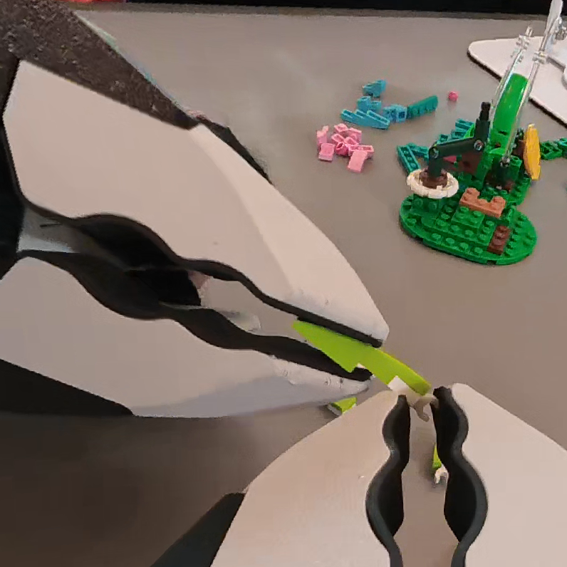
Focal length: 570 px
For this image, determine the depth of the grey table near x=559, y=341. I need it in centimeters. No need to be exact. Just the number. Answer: 26
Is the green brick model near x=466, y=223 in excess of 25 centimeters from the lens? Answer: yes
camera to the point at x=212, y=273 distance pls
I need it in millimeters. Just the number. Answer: 134
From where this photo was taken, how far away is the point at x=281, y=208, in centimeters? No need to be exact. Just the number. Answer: 13
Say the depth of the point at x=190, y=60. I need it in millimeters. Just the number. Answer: 498
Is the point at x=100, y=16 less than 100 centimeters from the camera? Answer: yes
